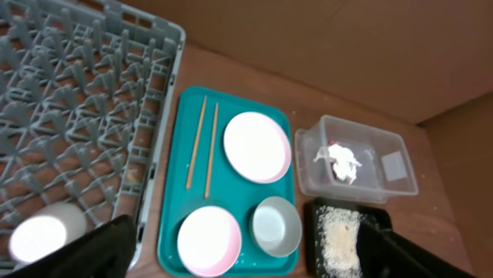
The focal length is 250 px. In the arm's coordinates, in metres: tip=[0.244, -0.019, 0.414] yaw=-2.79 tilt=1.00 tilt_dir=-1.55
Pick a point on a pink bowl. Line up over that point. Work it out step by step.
Pink bowl: pixel (209, 234)
Where the gripper would land: (136, 255)
Offset right in the image ~ 0.121 m
Offset up in the image ~ 0.040 m
Image right, in the arm's axes = (cos(yaw), sin(yaw)) = (cos(-2.79), sin(-2.79)) = (-0.939, -0.344)
Image up, in the arm's axes = (-sin(yaw), cos(yaw)) = (0.344, -0.939)
Move = offset right * image right + offset up * image up = 0.121 * (-0.939, -0.344) + 0.040 * (0.344, -0.939) = (-0.100, -0.079) m
Goal = tip + move = (0.244, -0.019) + (-0.100, -0.079) = (0.144, -0.098) m
Distance to move = sqrt((-0.100)**2 + (-0.079)**2) = 0.127 m
Lined up before the move (within 0.02 m)? 0.127 >= 0.02, so no
